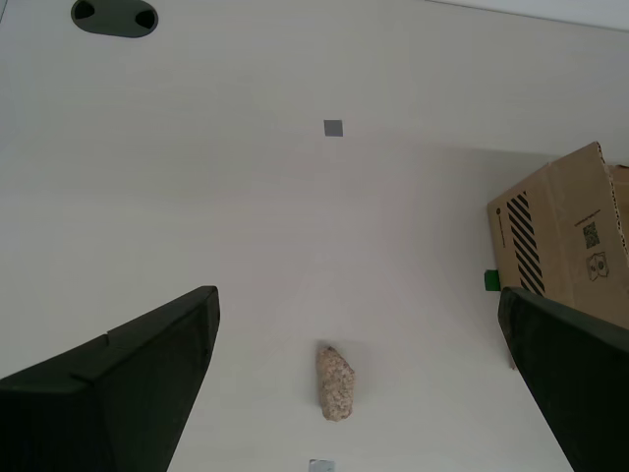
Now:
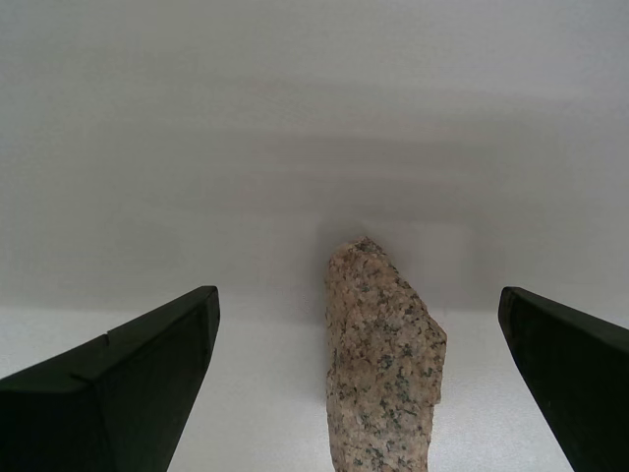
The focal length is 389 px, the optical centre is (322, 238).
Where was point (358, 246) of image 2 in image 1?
[328, 348]
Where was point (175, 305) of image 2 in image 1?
on the gripper
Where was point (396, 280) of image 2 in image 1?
[340, 357]
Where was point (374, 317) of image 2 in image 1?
[335, 368]
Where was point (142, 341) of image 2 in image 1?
on the gripper
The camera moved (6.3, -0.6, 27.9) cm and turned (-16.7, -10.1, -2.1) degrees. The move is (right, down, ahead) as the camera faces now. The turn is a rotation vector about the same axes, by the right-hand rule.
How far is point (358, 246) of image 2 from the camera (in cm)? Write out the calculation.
In image 1: (328, 348)
Lens distortion: small
With the camera's turn undone = (328, 348) rotated by (16.7, 10.1, 2.1) degrees = (394, 234)
Shift in x = 394 - 358 = 36 px
Pixels from centre = 394 - 322 = 72 px
Depth = (focal length * move right - pixels from centre * move ahead) / shift = (389 * 6.3 - 72 * 27.9) / 36 = (2450.7 - 2008.8) / 36 = 441.9 / 36 = 12.3 cm
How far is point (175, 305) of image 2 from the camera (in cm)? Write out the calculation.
In image 1: it moves with the camera, so can't triangulate
Depth by eye ~ 9.0 cm
